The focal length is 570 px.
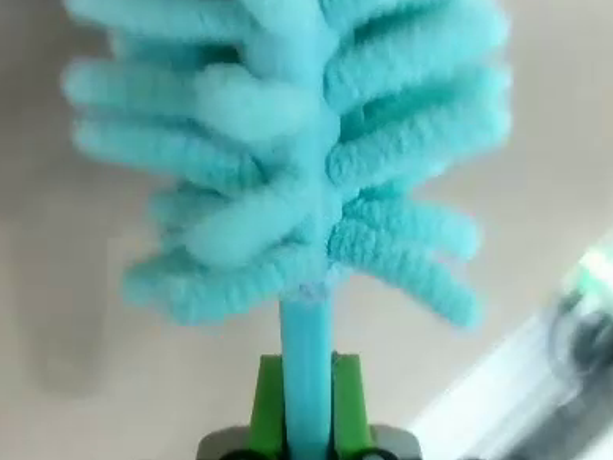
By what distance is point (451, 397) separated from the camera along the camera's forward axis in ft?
1.95

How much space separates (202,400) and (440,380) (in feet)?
0.46

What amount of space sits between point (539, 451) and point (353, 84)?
77.9cm

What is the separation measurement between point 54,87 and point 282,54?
0.280 ft

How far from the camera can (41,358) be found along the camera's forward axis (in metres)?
0.18

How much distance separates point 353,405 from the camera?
12.2 cm

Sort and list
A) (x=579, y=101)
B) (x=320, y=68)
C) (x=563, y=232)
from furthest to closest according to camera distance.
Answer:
(x=563, y=232)
(x=579, y=101)
(x=320, y=68)

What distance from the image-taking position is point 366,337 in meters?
0.26

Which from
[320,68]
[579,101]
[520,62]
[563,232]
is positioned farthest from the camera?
[563,232]

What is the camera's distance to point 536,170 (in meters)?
0.26

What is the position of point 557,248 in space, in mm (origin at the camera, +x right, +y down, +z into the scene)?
(141, 10, 300)

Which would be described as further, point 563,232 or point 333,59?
point 563,232

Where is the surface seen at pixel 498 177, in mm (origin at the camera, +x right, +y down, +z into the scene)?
(87, -24, 249)

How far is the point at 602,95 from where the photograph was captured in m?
0.26

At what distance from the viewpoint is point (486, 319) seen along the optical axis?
0.30m

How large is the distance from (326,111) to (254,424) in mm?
67

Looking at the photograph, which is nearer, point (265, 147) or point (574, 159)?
point (265, 147)

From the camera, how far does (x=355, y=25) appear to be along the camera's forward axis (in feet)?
0.32

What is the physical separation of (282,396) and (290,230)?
1.70 inches

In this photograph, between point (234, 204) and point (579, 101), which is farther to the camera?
point (579, 101)

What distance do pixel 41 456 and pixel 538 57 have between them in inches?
10.45

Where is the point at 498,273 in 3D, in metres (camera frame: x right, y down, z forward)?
(0.099, 0.022, 0.283)

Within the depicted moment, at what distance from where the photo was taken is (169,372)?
0.21m
